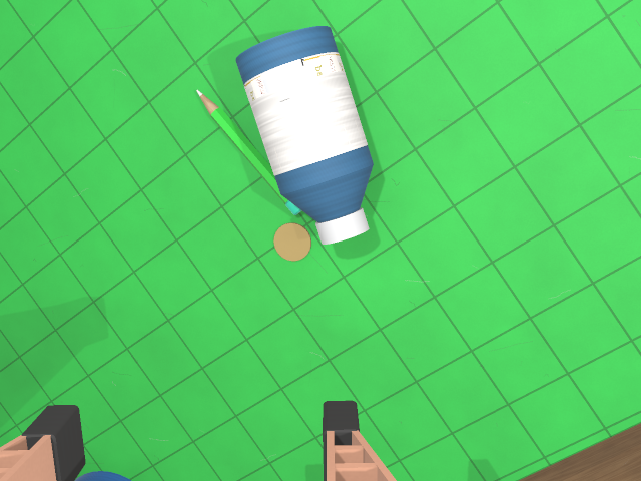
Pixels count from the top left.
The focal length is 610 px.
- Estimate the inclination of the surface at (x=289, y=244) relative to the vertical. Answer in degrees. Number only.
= 90
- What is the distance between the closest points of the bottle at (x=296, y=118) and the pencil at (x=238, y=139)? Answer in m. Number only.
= 0.01
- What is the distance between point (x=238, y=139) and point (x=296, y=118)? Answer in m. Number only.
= 0.07
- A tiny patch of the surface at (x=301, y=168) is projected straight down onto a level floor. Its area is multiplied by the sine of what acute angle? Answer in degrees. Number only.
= 80
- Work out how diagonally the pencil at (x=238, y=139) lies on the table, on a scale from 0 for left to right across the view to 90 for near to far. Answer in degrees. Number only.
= 48
